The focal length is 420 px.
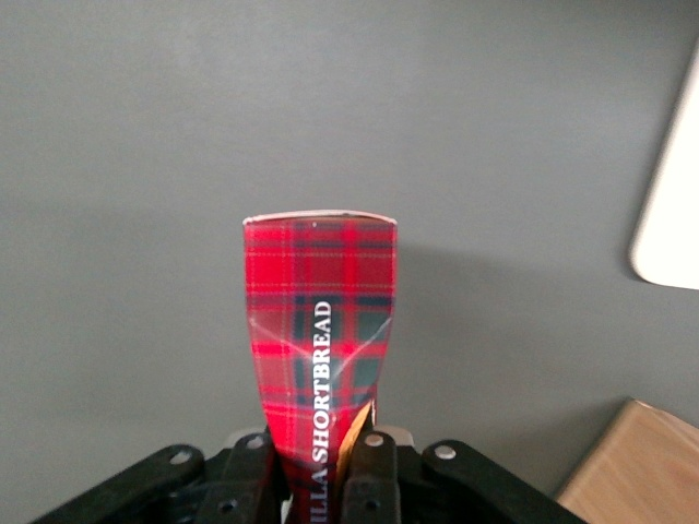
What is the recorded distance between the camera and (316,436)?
4.90 inches

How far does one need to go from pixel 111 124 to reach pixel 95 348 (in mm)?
240

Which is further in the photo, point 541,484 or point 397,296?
point 541,484

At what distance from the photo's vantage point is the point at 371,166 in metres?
0.415

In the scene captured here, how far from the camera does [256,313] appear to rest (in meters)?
0.127

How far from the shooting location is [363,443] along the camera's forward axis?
115 millimetres

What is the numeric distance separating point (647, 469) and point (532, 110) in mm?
394

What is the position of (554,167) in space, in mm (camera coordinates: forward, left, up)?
(421, -201, 100)

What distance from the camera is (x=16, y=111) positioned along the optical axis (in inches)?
15.46

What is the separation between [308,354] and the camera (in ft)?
0.410

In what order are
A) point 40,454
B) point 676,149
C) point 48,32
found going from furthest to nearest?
point 40,454 → point 676,149 → point 48,32

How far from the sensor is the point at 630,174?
42.5 cm

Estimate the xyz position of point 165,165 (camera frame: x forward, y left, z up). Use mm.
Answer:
(410, 182, 100)

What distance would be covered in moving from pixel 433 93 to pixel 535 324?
27.1 cm

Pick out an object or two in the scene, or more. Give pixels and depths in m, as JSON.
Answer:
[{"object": "box", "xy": [318, 317], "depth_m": 0.125}]

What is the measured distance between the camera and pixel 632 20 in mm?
385

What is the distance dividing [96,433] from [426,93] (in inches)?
20.69

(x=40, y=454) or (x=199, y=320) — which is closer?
(x=199, y=320)
